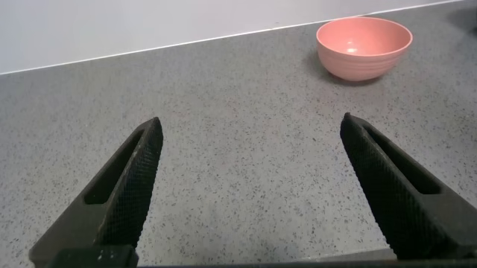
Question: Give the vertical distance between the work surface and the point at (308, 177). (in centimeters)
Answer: 0.0

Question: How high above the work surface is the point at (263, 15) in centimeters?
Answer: 3.7

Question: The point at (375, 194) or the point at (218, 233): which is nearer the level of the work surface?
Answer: point at (218, 233)

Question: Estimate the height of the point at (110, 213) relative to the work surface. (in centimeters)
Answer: 20.1

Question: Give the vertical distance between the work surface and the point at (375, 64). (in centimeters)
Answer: 5.3

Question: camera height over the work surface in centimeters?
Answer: 26.4

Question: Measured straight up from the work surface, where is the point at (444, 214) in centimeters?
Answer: 19.3

